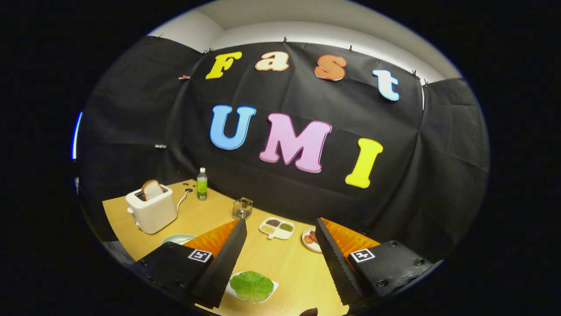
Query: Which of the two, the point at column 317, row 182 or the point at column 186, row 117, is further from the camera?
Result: the point at column 186, row 117
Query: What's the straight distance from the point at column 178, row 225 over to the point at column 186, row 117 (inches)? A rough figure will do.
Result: 37 inches
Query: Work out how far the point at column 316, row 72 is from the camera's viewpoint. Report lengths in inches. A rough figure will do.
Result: 26 inches
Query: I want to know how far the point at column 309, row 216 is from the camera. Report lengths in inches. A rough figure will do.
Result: 32 inches
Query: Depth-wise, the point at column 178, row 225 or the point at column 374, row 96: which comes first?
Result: the point at column 178, row 225
